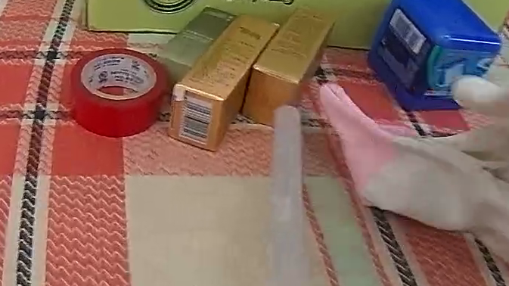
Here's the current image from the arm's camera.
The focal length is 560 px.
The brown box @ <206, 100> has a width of 2.6 cm.
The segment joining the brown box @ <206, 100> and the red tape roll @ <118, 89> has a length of 4.5 cm.
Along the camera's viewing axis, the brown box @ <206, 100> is 23.7 cm out.
